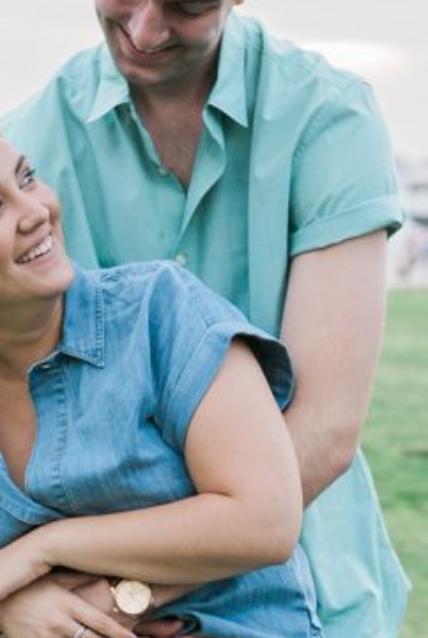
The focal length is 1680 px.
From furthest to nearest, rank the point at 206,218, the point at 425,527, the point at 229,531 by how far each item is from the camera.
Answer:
the point at 425,527 → the point at 206,218 → the point at 229,531

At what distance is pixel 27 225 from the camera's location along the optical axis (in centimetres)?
235

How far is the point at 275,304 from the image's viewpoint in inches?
104

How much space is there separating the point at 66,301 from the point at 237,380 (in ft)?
0.95

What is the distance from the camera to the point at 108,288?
2435 millimetres

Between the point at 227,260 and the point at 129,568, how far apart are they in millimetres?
597

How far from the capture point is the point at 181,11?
2539 millimetres

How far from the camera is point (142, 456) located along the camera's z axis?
2331mm

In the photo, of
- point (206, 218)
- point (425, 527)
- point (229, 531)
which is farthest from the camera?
point (425, 527)

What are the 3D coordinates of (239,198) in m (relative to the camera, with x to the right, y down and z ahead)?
(0.04, -0.19, 2.72)

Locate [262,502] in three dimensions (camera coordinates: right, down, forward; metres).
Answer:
(0.06, 0.25, 2.26)

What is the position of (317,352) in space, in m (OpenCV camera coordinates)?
(0.15, 0.05, 2.52)

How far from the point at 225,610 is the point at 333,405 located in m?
0.34

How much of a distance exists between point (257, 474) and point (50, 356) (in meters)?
0.37

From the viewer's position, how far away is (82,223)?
2742 mm

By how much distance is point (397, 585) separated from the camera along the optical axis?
2.89 meters

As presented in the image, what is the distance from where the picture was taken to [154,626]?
7.79ft

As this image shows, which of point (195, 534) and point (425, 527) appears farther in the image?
point (425, 527)

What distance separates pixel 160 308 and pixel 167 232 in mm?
376

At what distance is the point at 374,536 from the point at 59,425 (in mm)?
698

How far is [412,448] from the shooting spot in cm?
1162

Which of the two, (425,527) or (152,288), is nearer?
(152,288)

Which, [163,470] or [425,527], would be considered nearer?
[163,470]
